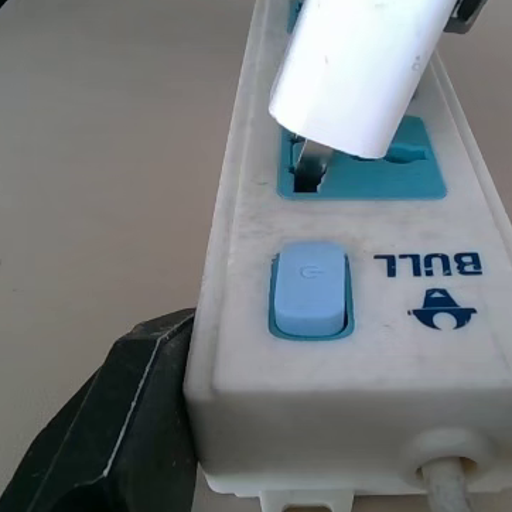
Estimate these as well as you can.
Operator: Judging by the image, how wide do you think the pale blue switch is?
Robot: 0.4 in wide.
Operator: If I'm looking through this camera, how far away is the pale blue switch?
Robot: 3.2 in, roughly.
